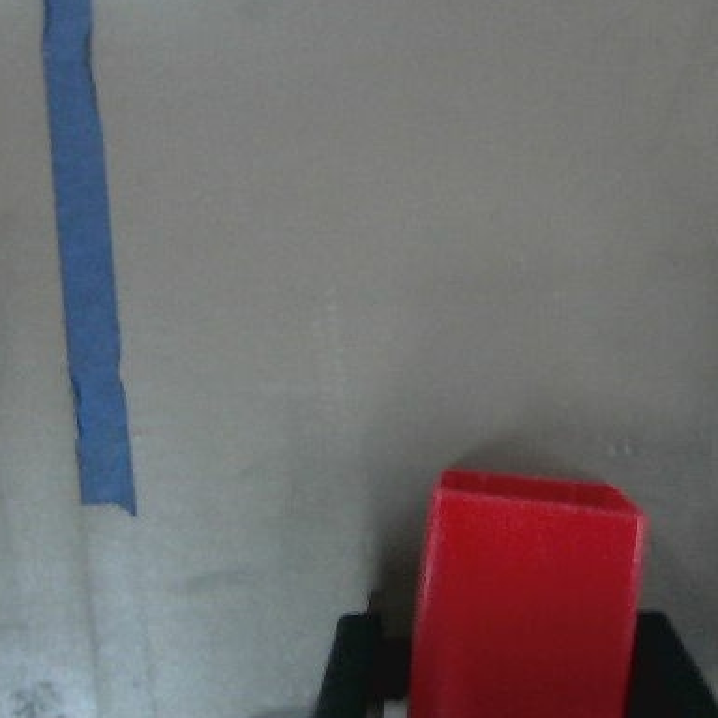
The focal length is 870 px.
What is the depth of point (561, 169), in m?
0.159
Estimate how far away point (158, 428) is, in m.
0.162
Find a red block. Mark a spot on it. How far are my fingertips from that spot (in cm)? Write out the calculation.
Where the fingertips would meet: at (501, 662), depth ≈ 16.0 cm
Red block: at (531, 574), depth ≈ 12.8 cm
Forward = object depth − fingertip depth = 12.8 − 16.0 = -3.2 cm
Right of the fingertips ≈ 0.2 cm
Down from the fingertips ≈ -2.5 cm
Total distance = √(forward² + right² + down²) = √((-3.2)² + 0.2² + (-2.5)²) = 4.1 cm
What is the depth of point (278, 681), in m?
0.160
